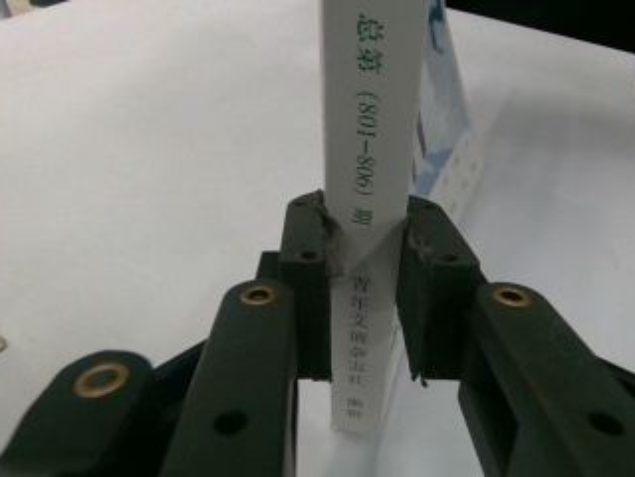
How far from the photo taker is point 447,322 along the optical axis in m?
0.081

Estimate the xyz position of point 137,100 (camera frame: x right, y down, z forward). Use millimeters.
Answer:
(-120, -92, 290)

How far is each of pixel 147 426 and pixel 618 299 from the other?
214 mm

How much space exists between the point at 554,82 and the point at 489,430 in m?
0.378

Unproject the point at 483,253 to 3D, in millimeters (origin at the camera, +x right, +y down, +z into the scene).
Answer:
(82, 7, 211)

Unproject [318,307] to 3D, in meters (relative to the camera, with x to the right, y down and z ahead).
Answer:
(0.000, 0.013, 0.081)

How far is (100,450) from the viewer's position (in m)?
0.048

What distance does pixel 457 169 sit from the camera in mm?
228

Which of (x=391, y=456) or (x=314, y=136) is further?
(x=314, y=136)

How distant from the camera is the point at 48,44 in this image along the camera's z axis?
0.341 meters

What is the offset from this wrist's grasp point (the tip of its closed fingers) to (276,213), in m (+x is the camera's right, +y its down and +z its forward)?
(-0.034, -0.015, 0.110)

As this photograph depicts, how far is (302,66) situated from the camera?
0.346 m

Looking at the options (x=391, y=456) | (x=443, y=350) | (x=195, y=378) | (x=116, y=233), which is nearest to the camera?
(x=195, y=378)

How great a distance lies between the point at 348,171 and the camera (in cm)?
9.1

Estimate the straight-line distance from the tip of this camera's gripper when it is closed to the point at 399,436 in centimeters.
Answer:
7.7

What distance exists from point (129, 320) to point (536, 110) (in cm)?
31.4

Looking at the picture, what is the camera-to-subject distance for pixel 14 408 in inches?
5.74

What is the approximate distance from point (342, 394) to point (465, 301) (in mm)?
62

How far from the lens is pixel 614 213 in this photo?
24.0 centimetres

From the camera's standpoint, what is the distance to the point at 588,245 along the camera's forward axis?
0.220 m

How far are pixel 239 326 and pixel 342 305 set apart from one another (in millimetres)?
43

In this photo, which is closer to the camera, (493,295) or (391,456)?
(493,295)

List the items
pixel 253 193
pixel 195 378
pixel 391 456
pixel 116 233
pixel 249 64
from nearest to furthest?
1. pixel 195 378
2. pixel 391 456
3. pixel 116 233
4. pixel 253 193
5. pixel 249 64

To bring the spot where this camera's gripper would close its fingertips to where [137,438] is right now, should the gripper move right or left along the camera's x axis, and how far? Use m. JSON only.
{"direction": "left", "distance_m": 0.037}

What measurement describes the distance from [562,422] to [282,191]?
0.644 ft

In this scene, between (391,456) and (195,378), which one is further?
(391,456)

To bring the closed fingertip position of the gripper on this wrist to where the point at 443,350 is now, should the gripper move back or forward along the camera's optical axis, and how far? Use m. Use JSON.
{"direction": "back", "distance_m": 0.028}
